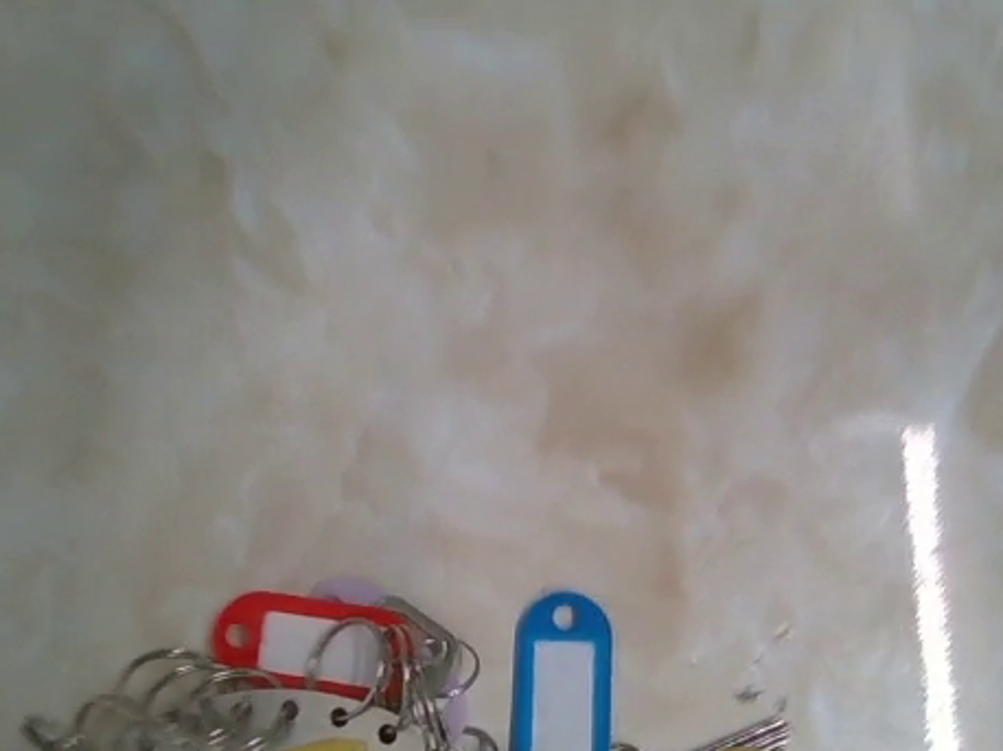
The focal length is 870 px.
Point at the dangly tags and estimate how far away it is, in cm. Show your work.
Location: (559, 695)
Endpoints: (513, 693), (612, 699)
Apparent span = sqrt((612 - 513)^2 + (699 - 693)^2) = 99 px
True span: about 2.3 cm
Distance from the camera = focal length * true span / apparent span = 870 * 2.3 / 99 = 20.2 cm
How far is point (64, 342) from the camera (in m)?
0.224
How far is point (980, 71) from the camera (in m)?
0.240
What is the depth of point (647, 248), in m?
0.229
